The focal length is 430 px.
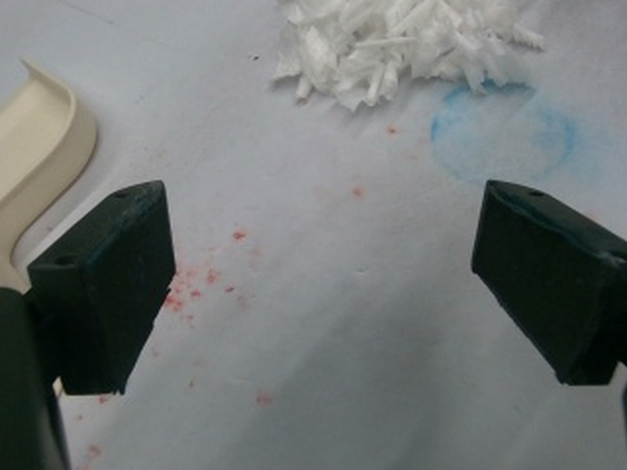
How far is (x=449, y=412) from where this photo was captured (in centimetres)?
11.1

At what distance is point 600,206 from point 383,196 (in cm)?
6.4

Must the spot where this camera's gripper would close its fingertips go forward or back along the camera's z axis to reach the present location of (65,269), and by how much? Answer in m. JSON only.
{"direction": "back", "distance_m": 0.038}

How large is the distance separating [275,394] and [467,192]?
3.46 inches

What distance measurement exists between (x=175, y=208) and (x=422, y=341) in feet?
0.35

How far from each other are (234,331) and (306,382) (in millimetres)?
30

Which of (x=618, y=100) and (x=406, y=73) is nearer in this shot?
(x=618, y=100)

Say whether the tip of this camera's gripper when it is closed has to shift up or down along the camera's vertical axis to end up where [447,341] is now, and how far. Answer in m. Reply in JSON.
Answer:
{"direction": "down", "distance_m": 0.034}

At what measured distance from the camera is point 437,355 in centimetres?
11.9

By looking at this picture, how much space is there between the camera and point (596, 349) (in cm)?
7.1

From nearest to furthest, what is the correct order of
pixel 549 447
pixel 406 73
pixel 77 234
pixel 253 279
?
pixel 77 234 → pixel 549 447 → pixel 253 279 → pixel 406 73

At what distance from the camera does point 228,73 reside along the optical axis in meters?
0.20

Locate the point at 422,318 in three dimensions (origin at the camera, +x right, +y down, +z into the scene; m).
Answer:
(0.032, 0.024, 0.125)

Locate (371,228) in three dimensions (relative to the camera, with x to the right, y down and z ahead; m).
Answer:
(0.019, -0.002, 0.143)

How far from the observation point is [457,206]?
0.455 feet

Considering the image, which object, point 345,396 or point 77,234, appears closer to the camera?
point 77,234

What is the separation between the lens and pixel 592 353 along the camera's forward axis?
2.81 inches

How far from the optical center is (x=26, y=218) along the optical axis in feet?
0.59

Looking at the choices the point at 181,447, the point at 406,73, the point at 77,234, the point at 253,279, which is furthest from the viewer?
the point at 406,73

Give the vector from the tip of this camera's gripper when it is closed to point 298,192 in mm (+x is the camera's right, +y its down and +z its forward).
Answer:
(-7, -11, 50)

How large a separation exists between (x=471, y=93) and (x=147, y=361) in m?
0.15

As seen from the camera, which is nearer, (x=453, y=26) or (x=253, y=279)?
(x=253, y=279)

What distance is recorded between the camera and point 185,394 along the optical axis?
0.13m

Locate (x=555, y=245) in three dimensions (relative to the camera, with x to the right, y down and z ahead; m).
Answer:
(0.043, 0.002, 0.076)

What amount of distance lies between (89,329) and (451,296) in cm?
9.5

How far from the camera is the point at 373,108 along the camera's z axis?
169 mm

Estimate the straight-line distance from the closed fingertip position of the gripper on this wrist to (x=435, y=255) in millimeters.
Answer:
45
